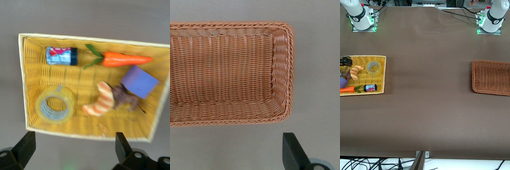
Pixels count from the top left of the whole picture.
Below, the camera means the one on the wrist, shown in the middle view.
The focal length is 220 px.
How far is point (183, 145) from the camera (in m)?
0.593
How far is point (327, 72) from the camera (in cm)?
57.6
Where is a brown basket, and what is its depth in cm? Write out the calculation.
Position in the image: (216, 25)
Edge pixels: (215, 21), (219, 124)
Apparent size = √((219 − 215)² + (124 − 21)²) = 103 px
True size ≈ 24.2 cm
Depth = focal length × true size / apparent size = 220 × 24.2 / 103 = 51.7 cm
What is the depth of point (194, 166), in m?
0.609
